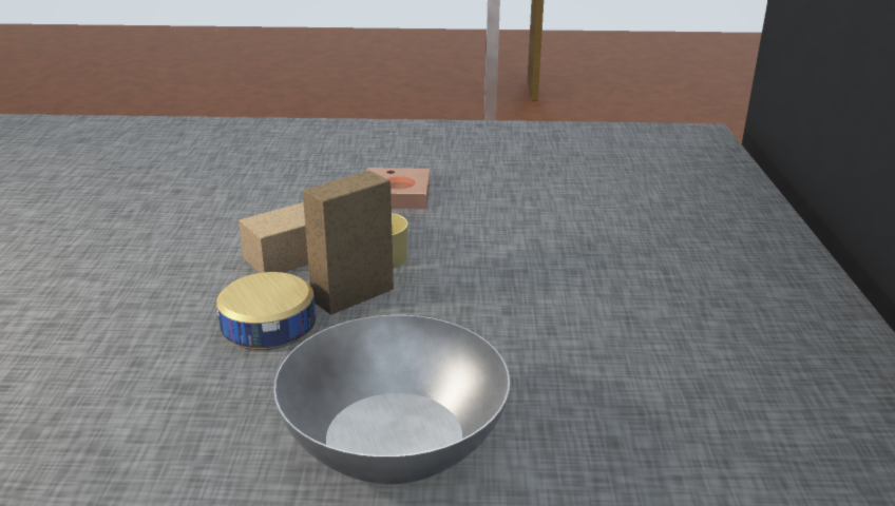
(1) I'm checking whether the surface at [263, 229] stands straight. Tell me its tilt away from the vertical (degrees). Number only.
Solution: 90
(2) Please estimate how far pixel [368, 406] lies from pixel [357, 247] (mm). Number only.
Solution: 174
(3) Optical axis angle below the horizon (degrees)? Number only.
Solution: 28
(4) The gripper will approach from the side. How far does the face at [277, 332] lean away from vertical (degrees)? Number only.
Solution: 0
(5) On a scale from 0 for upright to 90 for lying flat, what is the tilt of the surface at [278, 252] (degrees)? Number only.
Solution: 0
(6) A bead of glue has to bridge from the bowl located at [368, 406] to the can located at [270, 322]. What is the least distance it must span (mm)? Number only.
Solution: 78
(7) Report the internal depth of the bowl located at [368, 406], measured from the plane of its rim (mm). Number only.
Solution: 53
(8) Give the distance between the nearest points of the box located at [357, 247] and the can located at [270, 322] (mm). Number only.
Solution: 11
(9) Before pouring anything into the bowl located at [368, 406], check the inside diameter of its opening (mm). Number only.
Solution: 165
